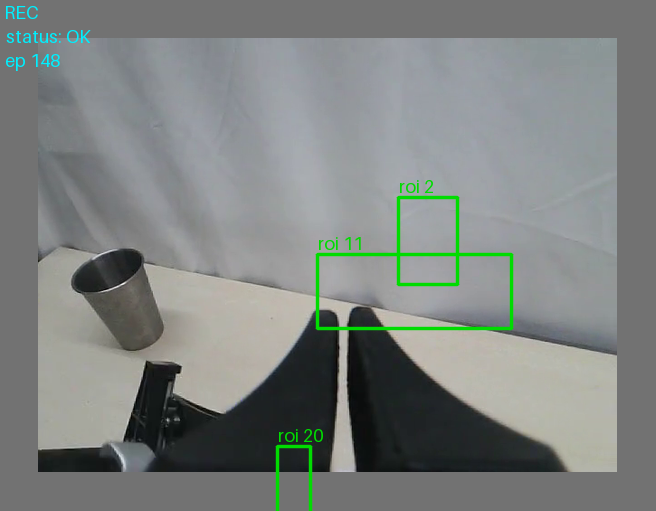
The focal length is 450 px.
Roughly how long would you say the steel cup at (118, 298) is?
13.8 cm.

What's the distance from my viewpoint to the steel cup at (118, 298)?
Around 55.9 cm.

